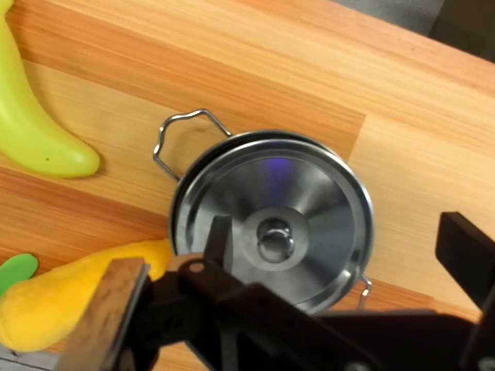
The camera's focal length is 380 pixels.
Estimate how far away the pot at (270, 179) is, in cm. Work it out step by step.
Real span ≈ 13.1 cm
Edges: (153, 156), (370, 253)
Span in the image = sqrt((370 - 153)^2 + (253 - 156)^2) = 238 px
Distance = focal length * real span / span in the image = 380 * 13.1 / 238 = 20.9 cm
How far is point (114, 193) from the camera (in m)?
0.21
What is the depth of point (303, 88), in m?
0.20
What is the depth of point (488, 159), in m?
0.22
